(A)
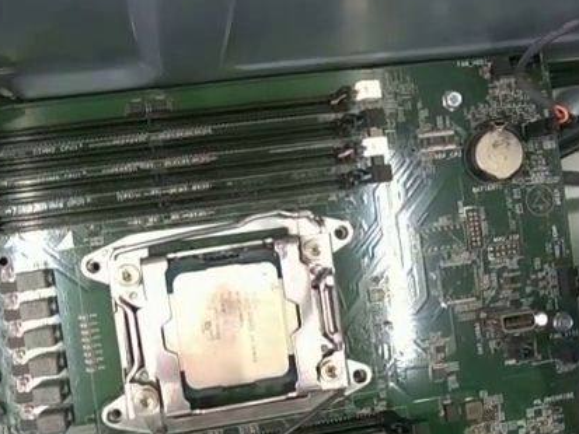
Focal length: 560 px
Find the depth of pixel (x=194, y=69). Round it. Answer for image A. 0.20 m
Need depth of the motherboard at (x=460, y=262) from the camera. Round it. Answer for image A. 0.23 m
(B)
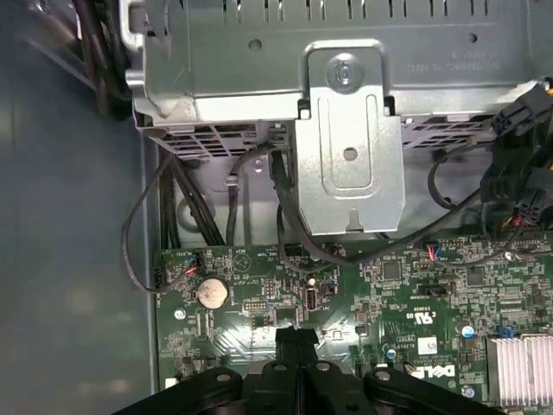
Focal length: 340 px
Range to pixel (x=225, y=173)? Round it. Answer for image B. 0.25 m
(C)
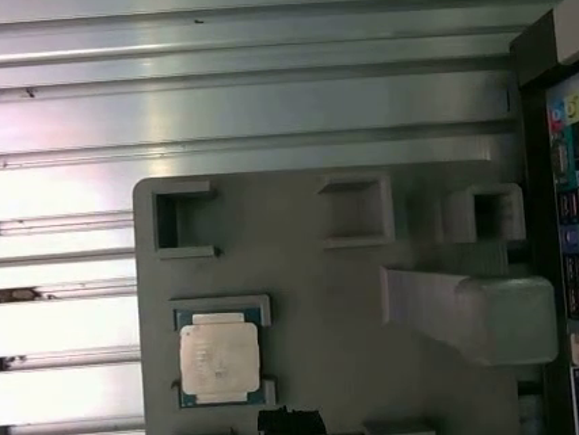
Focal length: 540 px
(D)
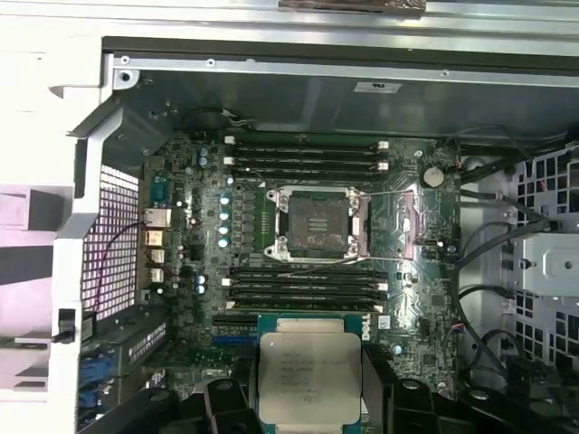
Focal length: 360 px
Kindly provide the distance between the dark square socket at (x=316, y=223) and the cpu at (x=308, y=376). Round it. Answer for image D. 0.22 m
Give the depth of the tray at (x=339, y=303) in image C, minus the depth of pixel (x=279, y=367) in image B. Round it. 0.20 m
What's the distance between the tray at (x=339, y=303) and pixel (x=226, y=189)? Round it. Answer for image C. 0.09 m
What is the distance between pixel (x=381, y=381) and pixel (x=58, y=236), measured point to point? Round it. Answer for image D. 0.19 m
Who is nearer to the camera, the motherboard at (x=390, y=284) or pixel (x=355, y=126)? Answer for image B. pixel (x=355, y=126)
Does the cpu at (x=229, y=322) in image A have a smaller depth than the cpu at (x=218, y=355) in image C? yes
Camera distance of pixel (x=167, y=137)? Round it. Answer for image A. 0.21 m
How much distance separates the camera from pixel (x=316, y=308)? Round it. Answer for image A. 0.21 m
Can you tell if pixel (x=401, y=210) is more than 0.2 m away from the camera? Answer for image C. yes
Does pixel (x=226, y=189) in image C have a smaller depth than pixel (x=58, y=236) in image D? no
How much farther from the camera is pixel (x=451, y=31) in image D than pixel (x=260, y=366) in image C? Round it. 0.09 m
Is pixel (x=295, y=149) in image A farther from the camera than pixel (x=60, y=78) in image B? yes
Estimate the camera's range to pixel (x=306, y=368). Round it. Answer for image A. 0.21 m
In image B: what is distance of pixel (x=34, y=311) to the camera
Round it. 0.12 m
